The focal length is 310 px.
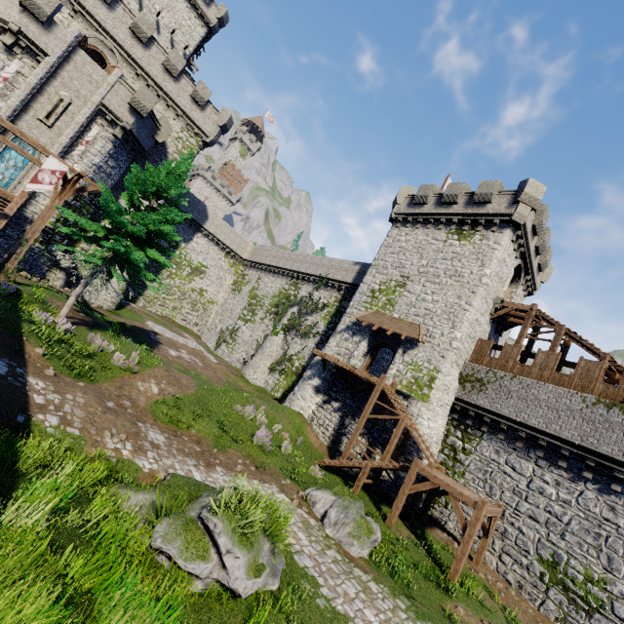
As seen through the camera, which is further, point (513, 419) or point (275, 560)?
point (513, 419)

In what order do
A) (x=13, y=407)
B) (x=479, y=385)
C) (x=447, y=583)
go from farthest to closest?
(x=479, y=385) > (x=447, y=583) > (x=13, y=407)

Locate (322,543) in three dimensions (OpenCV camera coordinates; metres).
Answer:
(0.34, 7.66, 10.32)

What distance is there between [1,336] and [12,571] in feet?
31.1

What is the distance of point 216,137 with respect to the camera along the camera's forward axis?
32.6 metres

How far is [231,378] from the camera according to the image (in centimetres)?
2973

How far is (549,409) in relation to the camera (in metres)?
16.7

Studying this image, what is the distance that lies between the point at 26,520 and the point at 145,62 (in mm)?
35229

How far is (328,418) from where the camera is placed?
2327 centimetres

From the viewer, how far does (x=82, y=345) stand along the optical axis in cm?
1344

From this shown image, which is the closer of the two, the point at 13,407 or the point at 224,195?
the point at 13,407

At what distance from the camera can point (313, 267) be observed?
36531 mm

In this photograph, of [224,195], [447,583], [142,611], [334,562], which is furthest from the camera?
[224,195]

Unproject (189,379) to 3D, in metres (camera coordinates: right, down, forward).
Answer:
(-6.89, 3.81, 17.56)

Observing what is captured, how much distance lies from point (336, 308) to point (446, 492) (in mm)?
18827

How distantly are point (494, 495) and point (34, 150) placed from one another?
1446 inches

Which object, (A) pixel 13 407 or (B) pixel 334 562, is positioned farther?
(B) pixel 334 562

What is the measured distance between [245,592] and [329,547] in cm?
530

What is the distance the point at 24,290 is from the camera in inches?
616

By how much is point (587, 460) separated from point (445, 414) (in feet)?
22.1

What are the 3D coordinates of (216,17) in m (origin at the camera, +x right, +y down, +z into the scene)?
(-11.94, -37.04, 39.19)

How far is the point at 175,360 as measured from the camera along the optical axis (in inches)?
979

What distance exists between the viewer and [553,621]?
43.4ft
